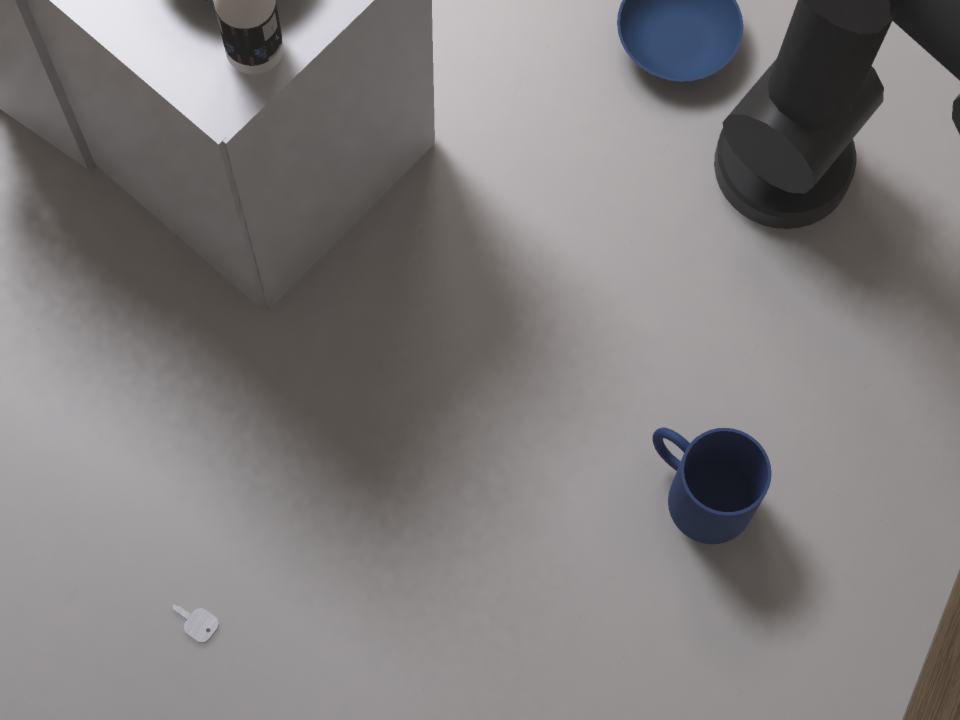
Q1. Checking: how far is the bowl at column 680, row 36 from the surface at column 454, row 469? Answer in a sentence.
A1. I get 0.52 m.

Q2. If you measured straight from the key at column 198, row 623 to the mug at column 715, row 481 with a ruler, what would you get? Tell me briefly.
A2. Somewhere around 0.50 m.

Q3. Tell me how far into the scene the key at column 198, row 623 sits, measured from the camera. Answer in a sentence.
A3. The camera is 1.81 m from the key at column 198, row 623.

